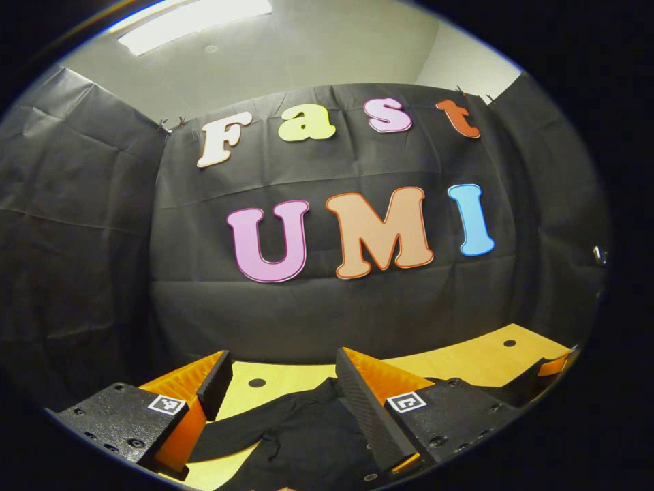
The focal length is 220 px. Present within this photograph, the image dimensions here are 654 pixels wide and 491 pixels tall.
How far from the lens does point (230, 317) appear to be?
80.9cm

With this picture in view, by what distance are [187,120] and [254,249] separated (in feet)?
4.08

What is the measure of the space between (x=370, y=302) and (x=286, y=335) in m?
0.37

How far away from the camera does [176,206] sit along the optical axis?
89.9 centimetres

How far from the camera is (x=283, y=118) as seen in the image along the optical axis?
2.963 feet

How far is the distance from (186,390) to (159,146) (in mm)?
1464

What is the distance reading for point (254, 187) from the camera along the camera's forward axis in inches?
34.54

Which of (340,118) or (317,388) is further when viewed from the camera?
(340,118)

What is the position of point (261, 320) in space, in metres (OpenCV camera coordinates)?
(-0.258, 0.353, 0.805)

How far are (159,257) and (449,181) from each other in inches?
57.58

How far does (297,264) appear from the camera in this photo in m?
0.82

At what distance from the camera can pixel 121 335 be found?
516 millimetres

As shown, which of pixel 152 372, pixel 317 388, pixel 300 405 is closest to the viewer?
pixel 300 405

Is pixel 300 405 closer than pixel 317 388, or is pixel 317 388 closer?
pixel 300 405

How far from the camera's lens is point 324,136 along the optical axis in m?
0.88

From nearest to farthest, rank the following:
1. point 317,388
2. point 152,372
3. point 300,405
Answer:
point 300,405 → point 317,388 → point 152,372

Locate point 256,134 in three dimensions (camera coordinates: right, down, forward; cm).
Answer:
(-32.4, -63.7, 90.9)

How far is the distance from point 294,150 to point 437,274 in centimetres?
85.4

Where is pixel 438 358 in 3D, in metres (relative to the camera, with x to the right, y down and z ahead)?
(0.465, 0.484, 0.656)

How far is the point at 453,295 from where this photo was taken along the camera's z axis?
0.78 m

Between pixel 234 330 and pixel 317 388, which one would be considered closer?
pixel 317 388

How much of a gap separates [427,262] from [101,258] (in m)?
1.31

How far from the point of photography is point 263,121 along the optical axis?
915 millimetres
